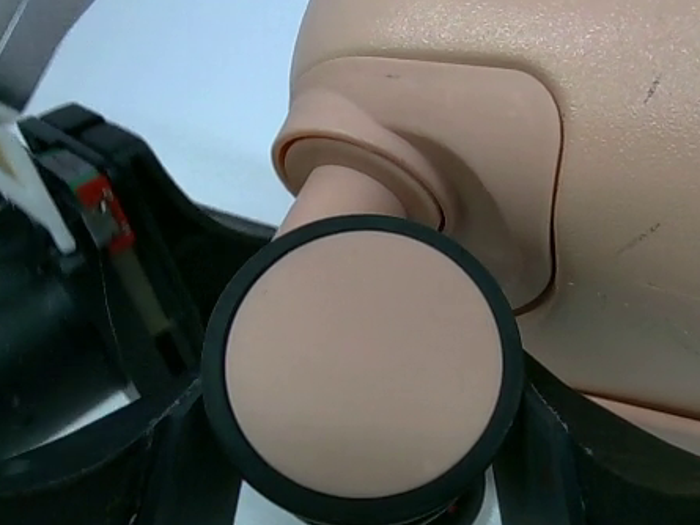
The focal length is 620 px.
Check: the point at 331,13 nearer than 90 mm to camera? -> No
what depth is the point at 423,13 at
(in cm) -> 13.7 cm
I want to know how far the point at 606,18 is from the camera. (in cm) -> 11.9 cm
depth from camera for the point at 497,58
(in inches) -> 5.1 in
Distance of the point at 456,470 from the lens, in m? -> 0.104 m
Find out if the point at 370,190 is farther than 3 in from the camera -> Yes
